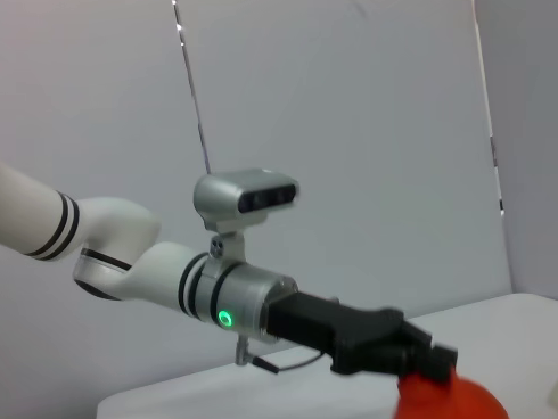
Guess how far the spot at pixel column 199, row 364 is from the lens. ~0.886 m
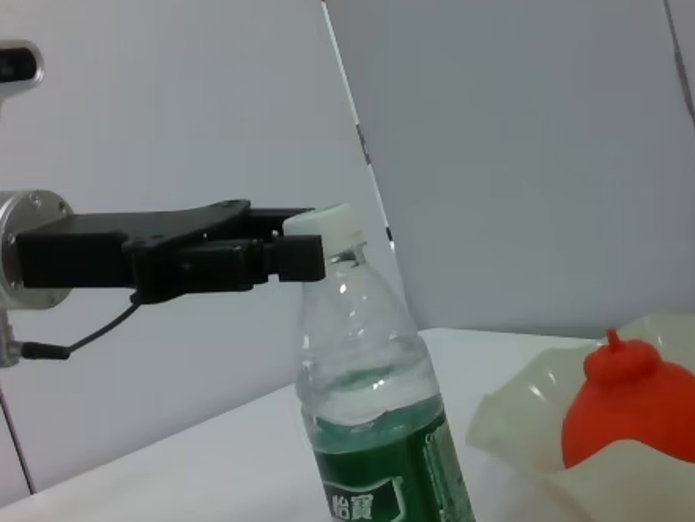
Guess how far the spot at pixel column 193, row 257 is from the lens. ~0.397 m
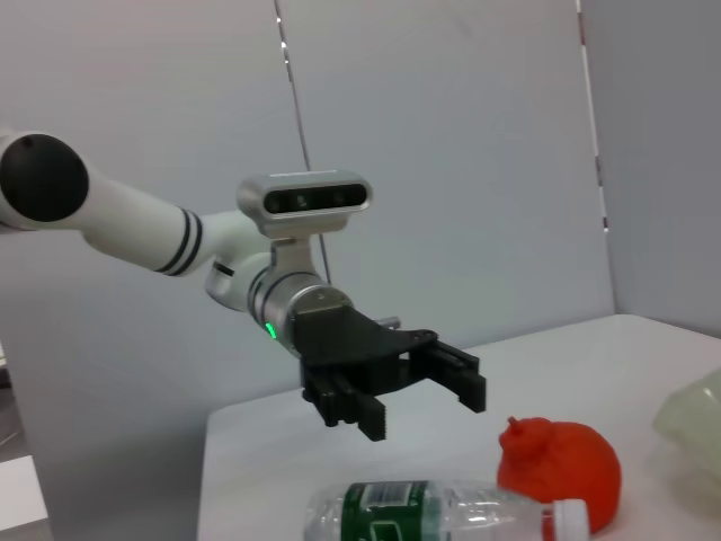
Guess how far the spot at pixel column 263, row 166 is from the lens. ~0.846 m
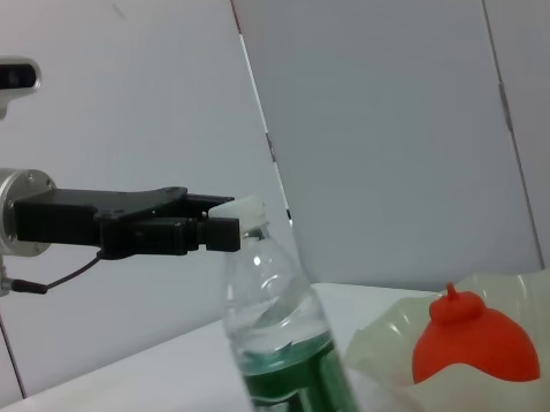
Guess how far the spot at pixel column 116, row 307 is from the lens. ~0.879 m
